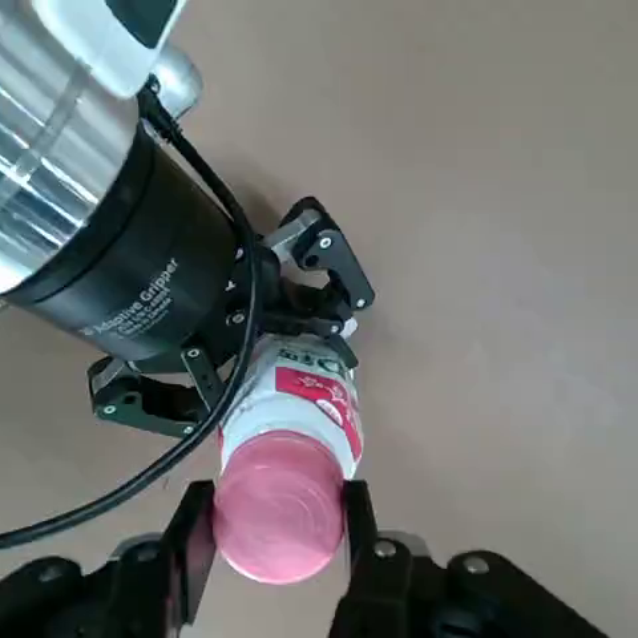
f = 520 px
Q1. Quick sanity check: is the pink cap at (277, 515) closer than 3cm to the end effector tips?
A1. yes

